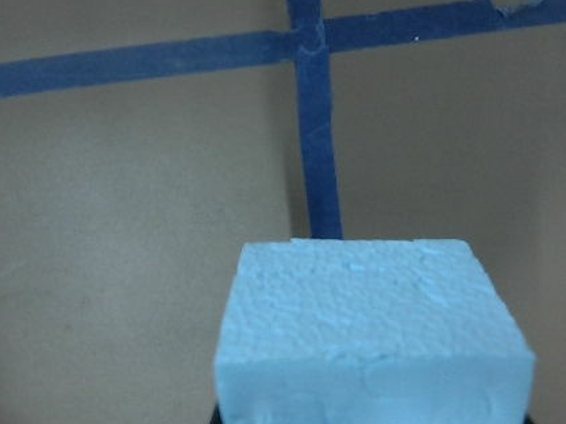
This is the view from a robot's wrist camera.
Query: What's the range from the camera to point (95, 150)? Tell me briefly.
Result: The depth is 19.5 centimetres.
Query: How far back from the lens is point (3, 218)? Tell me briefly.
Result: Depth: 20.3 centimetres.
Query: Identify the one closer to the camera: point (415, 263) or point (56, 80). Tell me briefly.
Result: Should be point (415, 263).
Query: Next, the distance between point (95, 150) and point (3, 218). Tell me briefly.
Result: That's roughly 3.8 centimetres.
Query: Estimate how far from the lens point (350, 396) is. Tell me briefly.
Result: Somewhere near 11.9 centimetres.
